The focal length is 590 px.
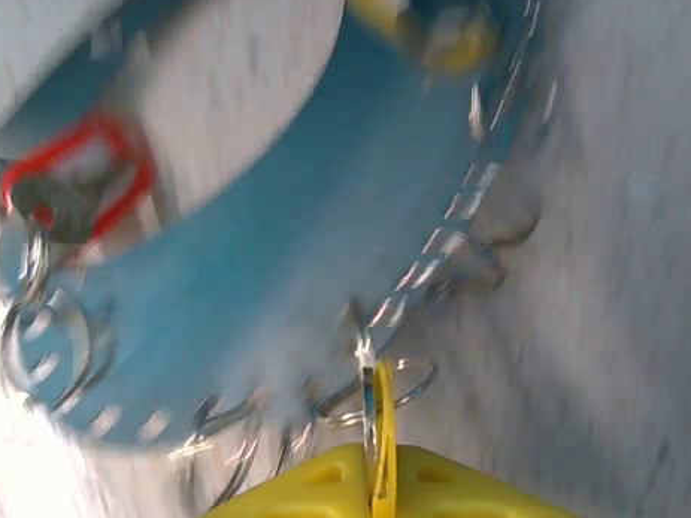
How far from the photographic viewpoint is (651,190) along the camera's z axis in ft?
0.534

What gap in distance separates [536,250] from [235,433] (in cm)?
9.3

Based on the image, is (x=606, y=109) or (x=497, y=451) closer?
(x=497, y=451)

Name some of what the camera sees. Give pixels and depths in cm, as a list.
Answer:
- red key (82, 181): 15.6 cm

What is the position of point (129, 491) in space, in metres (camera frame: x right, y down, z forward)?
(-0.052, 0.056, 0.143)

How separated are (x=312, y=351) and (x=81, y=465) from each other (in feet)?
0.204

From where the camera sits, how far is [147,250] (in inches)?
5.95

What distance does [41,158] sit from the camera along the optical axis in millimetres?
157

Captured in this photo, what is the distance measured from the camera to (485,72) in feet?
0.543

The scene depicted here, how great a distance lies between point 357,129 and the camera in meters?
0.158

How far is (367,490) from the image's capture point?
7.5cm

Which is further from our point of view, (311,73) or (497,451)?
(311,73)

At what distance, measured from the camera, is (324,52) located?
17.0 cm

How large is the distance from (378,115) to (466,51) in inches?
1.31

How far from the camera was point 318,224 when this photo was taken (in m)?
0.151

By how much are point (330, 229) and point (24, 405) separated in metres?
0.087

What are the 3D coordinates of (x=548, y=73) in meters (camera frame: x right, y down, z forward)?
(0.060, -0.055, 0.170)
